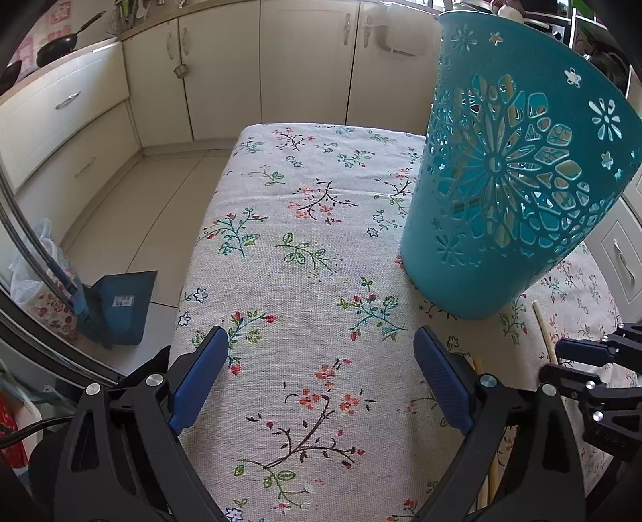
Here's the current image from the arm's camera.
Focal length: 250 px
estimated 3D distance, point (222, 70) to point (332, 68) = 456 mm.
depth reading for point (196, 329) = 122 mm.
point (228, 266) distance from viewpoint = 151 mm.
